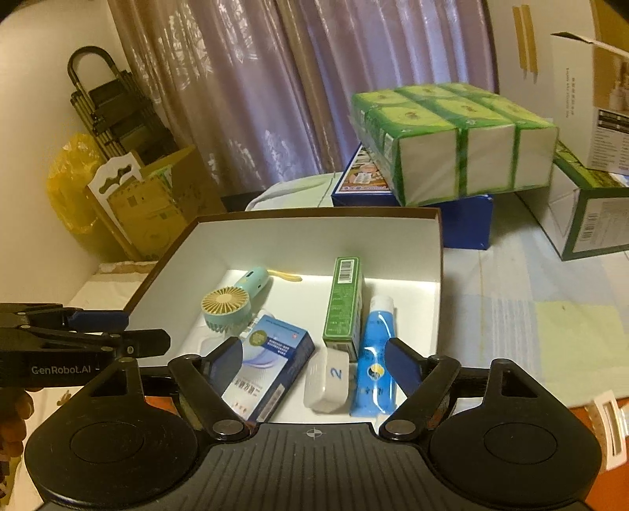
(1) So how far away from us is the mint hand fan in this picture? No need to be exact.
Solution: About 347 millimetres
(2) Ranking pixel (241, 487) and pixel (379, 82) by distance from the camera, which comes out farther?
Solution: Pixel (379, 82)
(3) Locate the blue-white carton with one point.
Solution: (271, 362)
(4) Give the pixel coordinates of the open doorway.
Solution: Open doorway not found
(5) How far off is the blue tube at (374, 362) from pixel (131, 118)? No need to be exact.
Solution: About 1739 millimetres
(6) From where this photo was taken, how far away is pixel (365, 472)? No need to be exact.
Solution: About 44 millimetres
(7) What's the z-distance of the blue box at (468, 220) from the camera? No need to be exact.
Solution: About 353 millimetres
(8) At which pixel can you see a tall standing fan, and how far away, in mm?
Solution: Not in this picture
